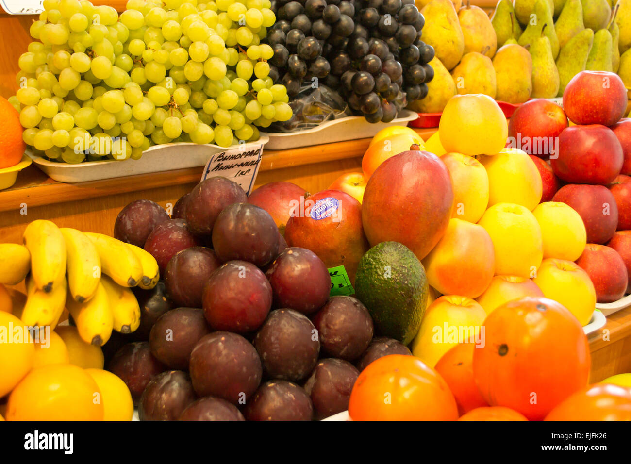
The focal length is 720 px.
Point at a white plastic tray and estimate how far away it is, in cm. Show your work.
Location: (136, 167)
Endpoints: (37, 167), (266, 142)
Span in the image = sqrt((266 - 37)**2 + (167 - 142)**2) = 230 px
Real span ~ 24.7 cm
Distance = focal length * real span / span in the image = 720 * 24.7 / 230 = 77.3 cm
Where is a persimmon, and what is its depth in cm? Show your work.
Location: (531, 356)
Endpoints: (502, 405), (561, 306)
Span in the image = sqrt((561 - 502)**2 + (405 - 306)**2) = 115 px
Real span ~ 8.0 cm
Distance = focal length * real span / span in the image = 720 * 8.0 / 115 = 50.1 cm
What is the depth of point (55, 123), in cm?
71.0
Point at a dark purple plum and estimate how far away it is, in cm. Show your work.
Location: (225, 367)
Endpoints: (195, 346), (256, 388)
Span in the image = sqrt((256 - 195)**2 + (388 - 346)**2) = 74 px
Real span ~ 5.6 cm
Distance = focal length * real span / span in the image = 720 * 5.6 / 74 = 54.5 cm
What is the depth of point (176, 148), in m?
0.79
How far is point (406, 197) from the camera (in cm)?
67.5
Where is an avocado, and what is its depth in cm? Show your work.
Location: (392, 290)
Endpoints: (382, 241), (405, 344)
Span in the image = sqrt((405 - 382)**2 + (344 - 241)**2) = 106 px
Real span ~ 9.3 cm
Distance = focal length * real span / span in the image = 720 * 9.3 / 106 = 63.2 cm
